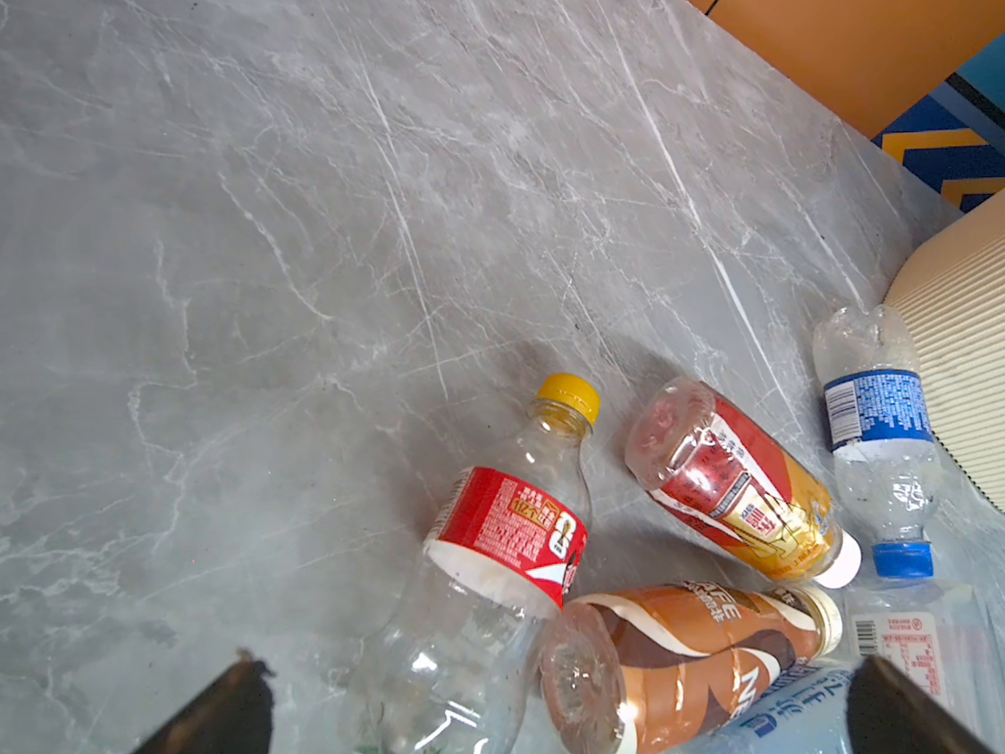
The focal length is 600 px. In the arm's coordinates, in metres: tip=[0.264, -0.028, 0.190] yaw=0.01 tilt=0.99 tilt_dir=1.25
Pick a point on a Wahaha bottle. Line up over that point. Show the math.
Wahaha bottle: pixel (449, 661)
Going straight down, the gripper lands at: (378, 678)
Error right in the image ≈ 0.020 m
Error up in the image ≈ 0.005 m
Image right, in the arm's axes = (cos(yaw), sin(yaw)) = (cos(0.01), sin(0.01)) = (1.000, 0.010)
Image up, in the arm's axes = (-sin(yaw), cos(yaw)) = (-0.010, 1.000)
Move = error right · image right + error up · image up = 0.020 · (1.000, 0.010) + 0.005 · (-0.010, 1.000) = (0.020, 0.005) m
New position = tip + move = (0.264, -0.028) + (0.020, 0.005) = (0.284, -0.023) m
Distance to move = √(0.020² + 0.005²) = 0.021 m
Lined up before moving (within 0.02 m)? 0.021 ≥ 0.02, so no
